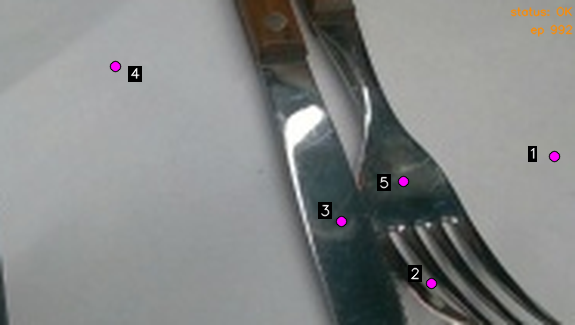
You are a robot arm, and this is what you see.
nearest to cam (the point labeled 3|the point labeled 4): point labeled 3
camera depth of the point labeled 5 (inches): 6.2
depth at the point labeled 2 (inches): 5.5
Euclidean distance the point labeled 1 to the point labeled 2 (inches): 2.2
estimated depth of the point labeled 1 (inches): 6.8
